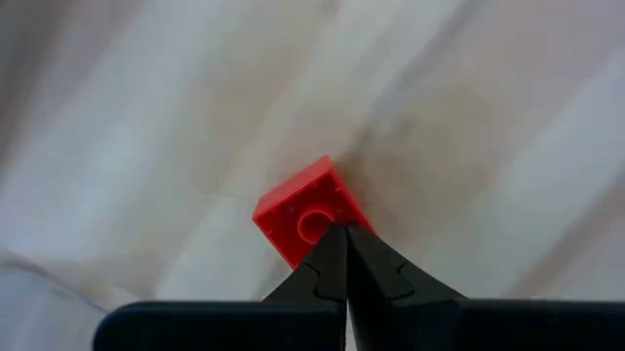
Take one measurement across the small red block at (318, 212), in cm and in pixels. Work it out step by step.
Actual size ≈ 3.3 cm
Edge pixels: (271, 242), (350, 193)
Size in the image = √((350 - 271)² + (242 - 193)²) = 93 px
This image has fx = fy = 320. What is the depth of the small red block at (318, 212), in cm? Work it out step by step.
Depth = focal length × actual size / size in the image = 320 × 3.3 / 93 = 11.4 cm
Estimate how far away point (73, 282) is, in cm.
13.5
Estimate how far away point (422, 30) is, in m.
0.108
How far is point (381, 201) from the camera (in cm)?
12.7
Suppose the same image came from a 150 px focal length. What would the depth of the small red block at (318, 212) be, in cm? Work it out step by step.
Depth = focal length × actual size / size in the image = 150 × 3.3 / 93 = 5.3 cm
